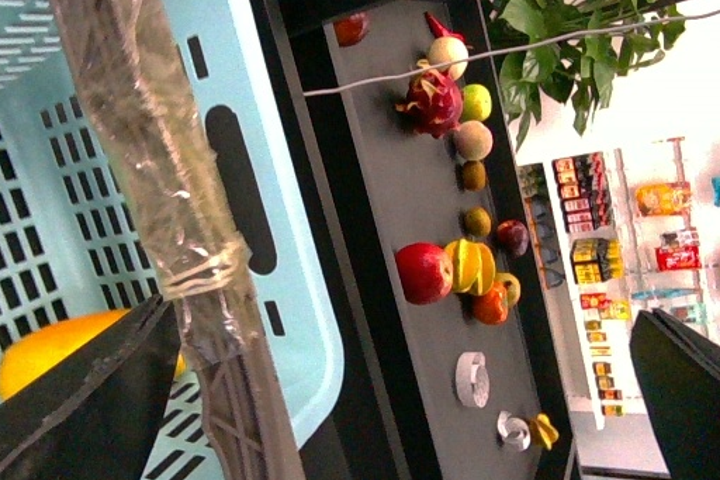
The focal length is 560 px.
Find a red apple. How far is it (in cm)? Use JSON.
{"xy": [423, 263], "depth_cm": 85.8}
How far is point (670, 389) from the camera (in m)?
0.089
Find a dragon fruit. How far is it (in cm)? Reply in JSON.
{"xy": [432, 103], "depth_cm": 94.6}
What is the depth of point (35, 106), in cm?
39.3
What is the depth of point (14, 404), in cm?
6.8
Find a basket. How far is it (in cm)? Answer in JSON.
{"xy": [20, 240], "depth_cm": 38.4}
